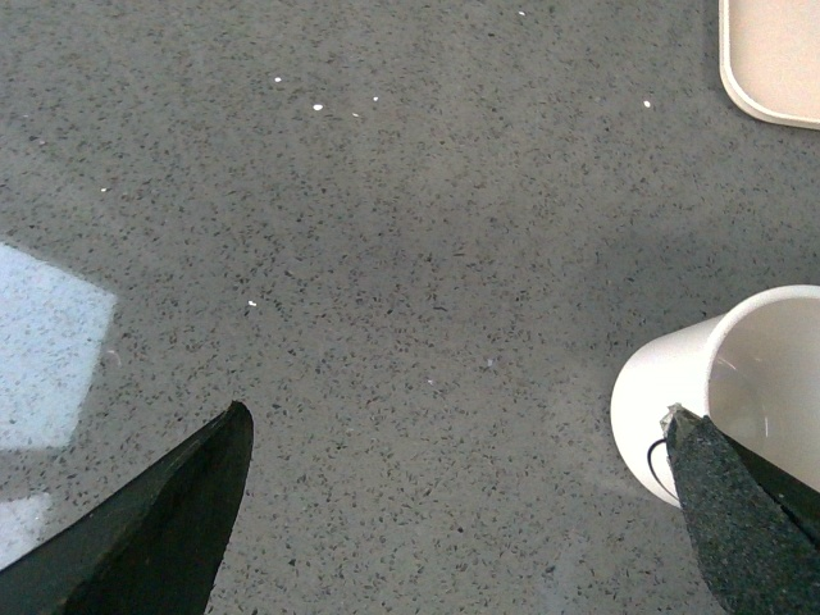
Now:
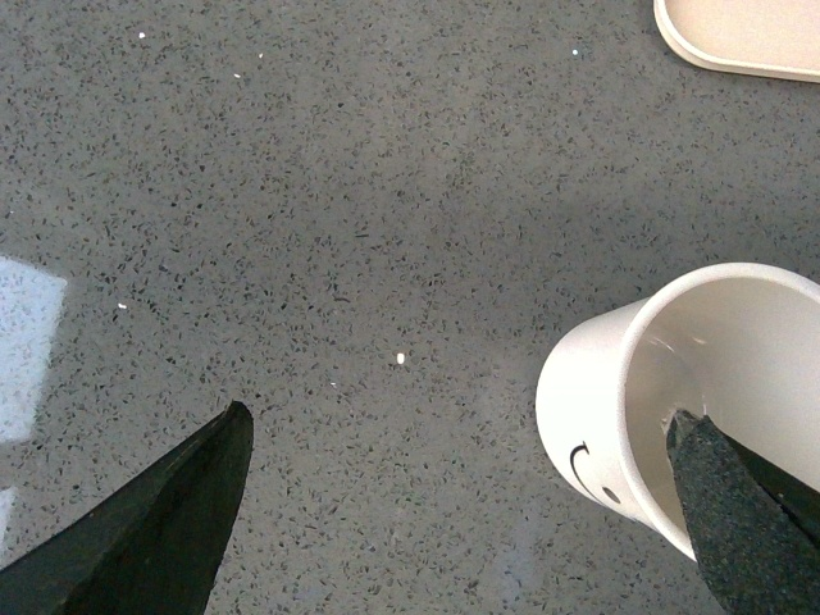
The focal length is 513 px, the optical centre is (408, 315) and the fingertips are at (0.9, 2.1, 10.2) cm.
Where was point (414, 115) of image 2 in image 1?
[505, 154]
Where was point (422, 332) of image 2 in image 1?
[509, 341]
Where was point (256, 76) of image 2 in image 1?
[372, 115]
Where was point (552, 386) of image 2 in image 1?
[628, 392]
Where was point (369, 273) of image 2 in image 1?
[464, 287]
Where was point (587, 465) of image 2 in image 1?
[663, 461]
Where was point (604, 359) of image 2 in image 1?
[683, 362]
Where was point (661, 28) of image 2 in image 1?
[726, 86]
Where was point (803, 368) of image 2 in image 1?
out of view
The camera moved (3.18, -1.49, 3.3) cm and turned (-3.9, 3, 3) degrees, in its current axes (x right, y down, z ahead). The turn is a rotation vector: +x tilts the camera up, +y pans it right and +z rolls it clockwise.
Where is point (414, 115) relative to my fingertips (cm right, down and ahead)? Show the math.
Same point in image 1: (505, 154)
Lens distortion: small
With the camera's turn undone = (505, 154) rotated by (3.9, -3, -3) degrees = (470, 112)
Shift in x = 470 - 414 = 56 px
Pixels from centre = 470 - 408 = 62 px
Depth = (focal length × move right - pixels from centre × move ahead) / shift = (513 × 3.18 - 62 × 3.3) / 56 = (1631.34 - 204.6) / 56 = 1426.74 / 56 = 25.5 cm
Right of the camera = (x - centre x) × depth / focal length = (414 - 408) × 25.5 / 513 = 0.3 cm
Down from the camera = (y - centre y) × depth / focal length = (115 - 315) × 25.5 / 513 = -9.9 cm
From the fingertips = (right, down, depth) - fingertips = (0.3, -9.9, 25.5) - (0.9, 2.1, 10.2) = (-0.6, -12.0, 15.3) cm
Between the fingers? no
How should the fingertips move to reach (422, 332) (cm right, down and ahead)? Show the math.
Same point in image 1: (509, 341)
Lens distortion: small
With the camera's turn undone = (509, 341) rotated by (3.9, -3, -3) degrees = (482, 301)
Shift in x = 482 - 422 = 60 px
Pixels from centre = 482 - 408 = 74 px
Depth = (focal length × move right - pixels from centre × move ahead) / shift = (513 × 3.18 - 74 × 3.3) / 60 = (1631.34 - 244.2) / 60 = 1387.14 / 60 = 23.1 cm
Right of the camera = (x - centre x) × depth / focal length = (422 - 408) × 23.1 / 513 = 0.6 cm
Down from the camera = (y - centre y) × depth / focal length = (332 - 315) × 23.1 / 513 = 0.8 cm
From the fingertips = (right, down, depth) - fingertips = (0.6, 0.8, 23.1) - (0.9, 2.1, 10.2) = (-0.3, -1.3, 12.9) cm
Between the fingers? no
